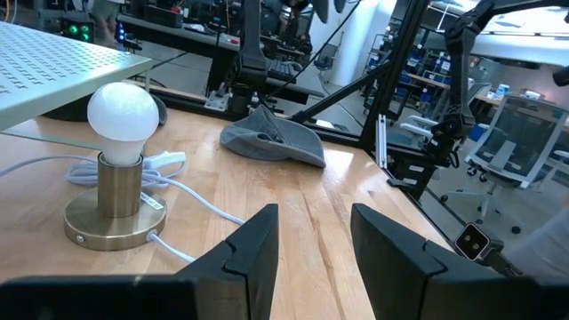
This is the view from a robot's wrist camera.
I want to know how far the spot at (260,108) is from the camera. Report lengths in cm. Round it. Tell me briefly. Close to 63 cm.
I want to know how far the spot at (174,136) is from the camera. Report lengths in cm. Round it. Tell me briefly. Close to 55 cm.
I want to know how far the spot at (8,174) is from the camera. Report lengths in cm. Round it. Tell me briefly. Close to 34 cm.
I want to know how far the spot at (147,161) is from the camera. Report lengths in cm. Round it. Tell me briefly. Close to 38 cm.
I want to know how far the spot at (77,151) is from the camera. Report lengths in cm. Round it. Tell me briefly. Close to 42 cm.
I want to know how far the spot at (164,213) is from the camera. Report lengths in cm. Round it. Tell me briefly. Close to 32 cm.
camera to the spot at (109,203) distance pls
Report lengths in cm. Round it. Tell me briefly. Approximately 28 cm.
What distance is there between the spot at (109,203) and the spot at (77,151)? Report lengths in cm. Round it. Tell me briefly. ~20 cm
